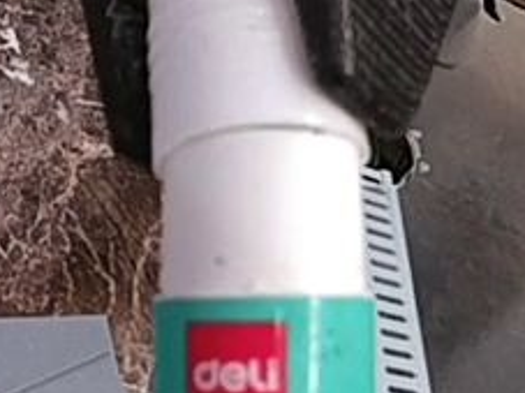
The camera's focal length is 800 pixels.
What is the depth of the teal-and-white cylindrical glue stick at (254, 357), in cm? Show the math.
True size ~ 2.1 cm
Edges: (159, 359), (374, 355)
Size in the image = sqrt((374 - 159)**2 + (359 - 355)**2) = 215 px
Distance = focal length * true size / size in the image = 800 * 2.1 / 215 = 7.8 cm
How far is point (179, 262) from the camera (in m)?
0.078
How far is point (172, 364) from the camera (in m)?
0.078
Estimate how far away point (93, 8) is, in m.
0.092
